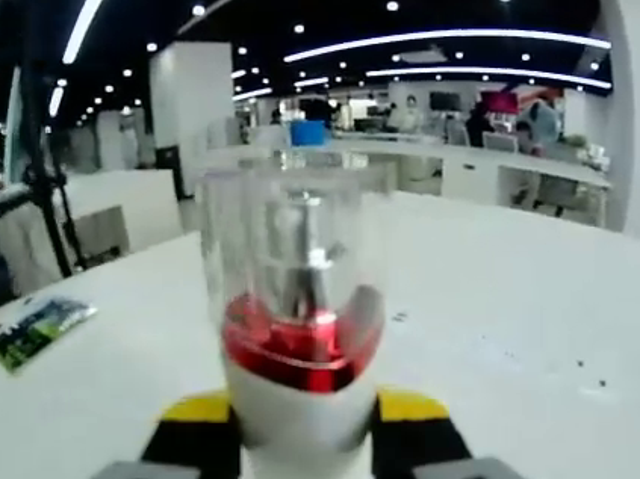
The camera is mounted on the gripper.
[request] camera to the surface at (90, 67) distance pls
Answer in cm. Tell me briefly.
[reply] The distance between the lens and the surface at (90, 67) is 349.1 cm.
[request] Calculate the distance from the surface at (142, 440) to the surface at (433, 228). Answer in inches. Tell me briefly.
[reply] The surface at (142, 440) and the surface at (433, 228) sit about 21.9 in from each other.
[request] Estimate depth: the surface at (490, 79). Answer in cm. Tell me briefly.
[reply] Along the camera's viewing axis, the surface at (490, 79) is 479.3 cm out.
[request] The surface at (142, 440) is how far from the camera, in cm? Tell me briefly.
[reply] The surface at (142, 440) lies at roughly 17.0 cm from the camera.
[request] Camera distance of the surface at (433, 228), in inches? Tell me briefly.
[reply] The distance from the camera to the surface at (433, 228) is 22.6 in.
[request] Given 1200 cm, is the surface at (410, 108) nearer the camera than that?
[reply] Yes
